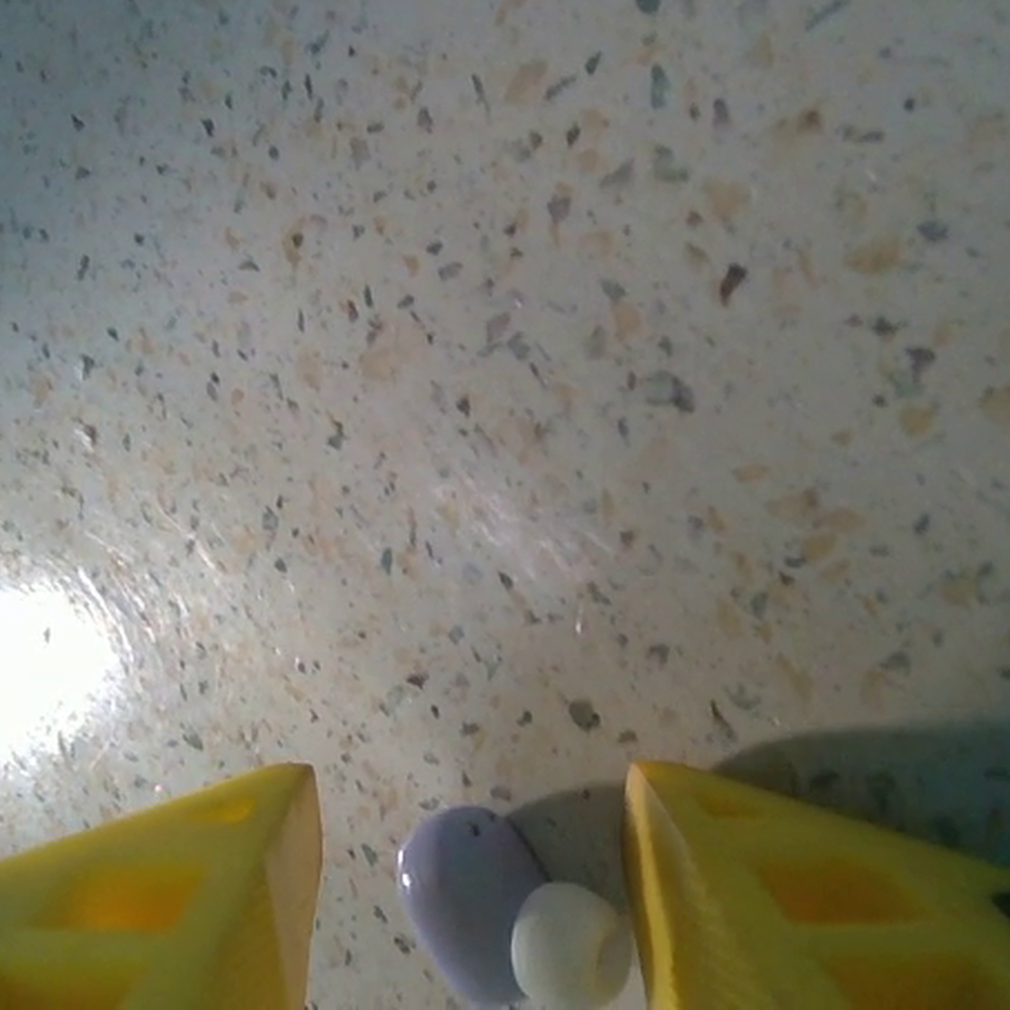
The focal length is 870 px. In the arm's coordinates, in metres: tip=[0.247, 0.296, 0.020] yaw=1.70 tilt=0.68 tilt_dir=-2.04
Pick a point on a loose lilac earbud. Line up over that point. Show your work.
Loose lilac earbud: pixel (461, 904)
Spot straight below the gripper: (522, 772)
Gap right in the picture ≈ -0.003 m
Gap up in the picture ≈ -0.012 m
Picture right, in the arm's axes = (cos(yaw), sin(yaw)) = (cos(1.70), sin(1.70)) = (-0.129, 0.992)
Picture up, in the arm's axes = (-sin(yaw), cos(yaw)) = (-0.992, -0.129)
Move = gap right × picture right + gap up × picture up = -0.003 × (-0.129, 0.992) + (-0.012) × (-0.992, -0.129) = (0.012, -0.001) m
New position = tip + move = (0.247, 0.296) + (0.012, -0.001) = (0.259, 0.295) m
Distance to move = √(0.012² + (-0.001)²) = 0.012 m
Lined up to begin with (within 0.02 m)? 0.012 < 0.02, so yes
